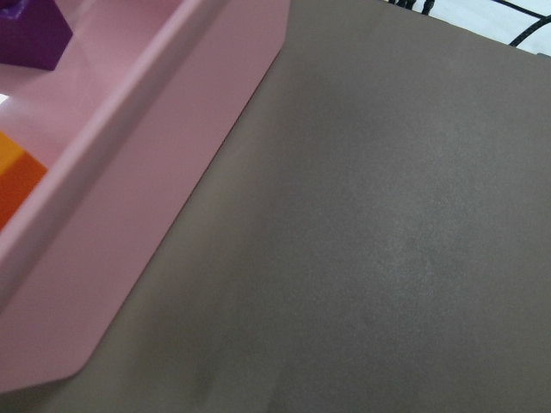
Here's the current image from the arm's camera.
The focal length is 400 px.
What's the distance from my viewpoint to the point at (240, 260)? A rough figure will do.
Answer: Maybe 19 centimetres.
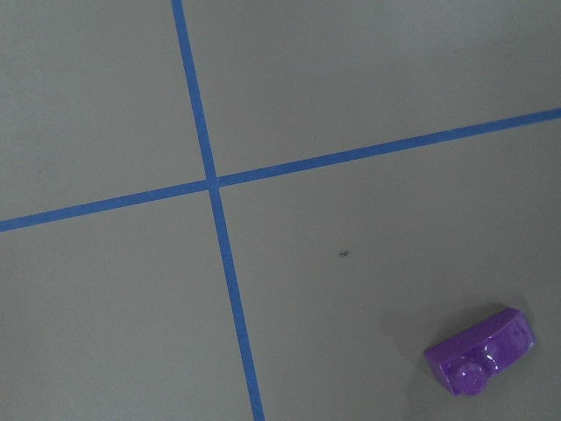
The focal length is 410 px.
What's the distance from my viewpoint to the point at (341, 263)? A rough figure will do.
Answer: Maybe 38 centimetres.
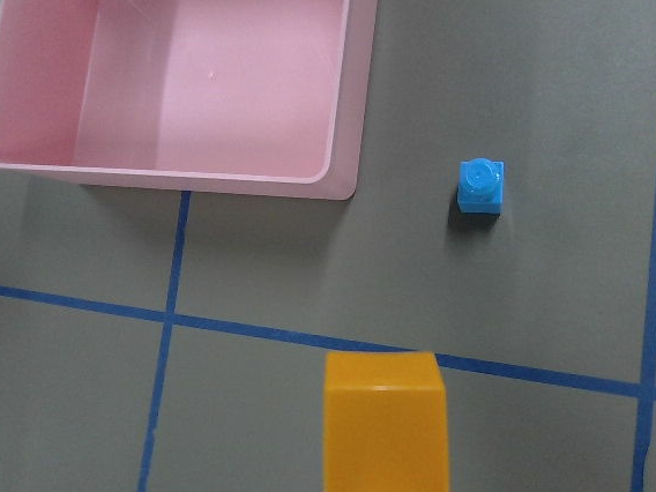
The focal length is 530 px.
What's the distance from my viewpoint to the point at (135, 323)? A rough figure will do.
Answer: Maybe 50 centimetres.
